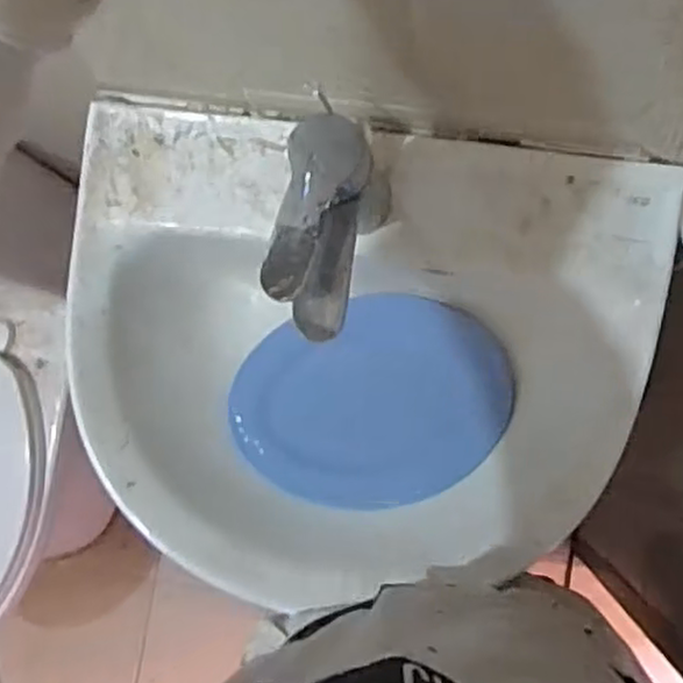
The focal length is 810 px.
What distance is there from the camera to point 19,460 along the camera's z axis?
105.7 centimetres

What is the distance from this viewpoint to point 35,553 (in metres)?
1.098

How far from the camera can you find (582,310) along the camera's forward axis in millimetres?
616

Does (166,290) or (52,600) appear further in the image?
(52,600)

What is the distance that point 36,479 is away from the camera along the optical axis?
1080 millimetres

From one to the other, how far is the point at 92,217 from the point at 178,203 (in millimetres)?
74

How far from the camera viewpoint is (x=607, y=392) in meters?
0.609

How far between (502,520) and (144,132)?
1.423 feet

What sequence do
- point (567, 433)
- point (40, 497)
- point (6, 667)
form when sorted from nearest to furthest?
point (567, 433), point (40, 497), point (6, 667)

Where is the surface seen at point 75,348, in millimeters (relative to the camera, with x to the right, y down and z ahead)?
(-220, 6, 675)

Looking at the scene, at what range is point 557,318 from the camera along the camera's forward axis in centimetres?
63.6

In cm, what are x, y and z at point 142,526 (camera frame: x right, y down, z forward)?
(-15.9, 14.9, 65.1)

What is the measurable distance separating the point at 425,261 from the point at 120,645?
41.82 inches

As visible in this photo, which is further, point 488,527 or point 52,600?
point 52,600

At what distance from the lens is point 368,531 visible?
2.235 feet

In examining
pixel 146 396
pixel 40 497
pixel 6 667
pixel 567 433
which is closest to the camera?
pixel 567 433

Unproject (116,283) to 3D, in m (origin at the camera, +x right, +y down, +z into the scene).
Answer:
(-0.191, -0.049, 0.696)

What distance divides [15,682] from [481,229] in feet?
3.842

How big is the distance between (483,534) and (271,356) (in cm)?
25.6

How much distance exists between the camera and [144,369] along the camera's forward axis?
2.347 ft

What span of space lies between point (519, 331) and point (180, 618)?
3.313ft

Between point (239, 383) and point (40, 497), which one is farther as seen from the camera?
point (40, 497)

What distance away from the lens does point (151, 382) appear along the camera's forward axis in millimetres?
720
